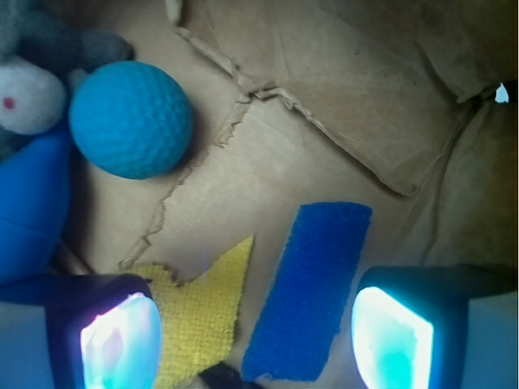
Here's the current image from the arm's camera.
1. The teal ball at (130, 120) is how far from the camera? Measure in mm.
79mm
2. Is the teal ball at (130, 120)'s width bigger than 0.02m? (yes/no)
Yes
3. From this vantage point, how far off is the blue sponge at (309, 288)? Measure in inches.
3.6in
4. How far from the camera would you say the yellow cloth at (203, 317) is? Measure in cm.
10.5cm
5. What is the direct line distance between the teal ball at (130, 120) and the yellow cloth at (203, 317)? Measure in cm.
7.7cm
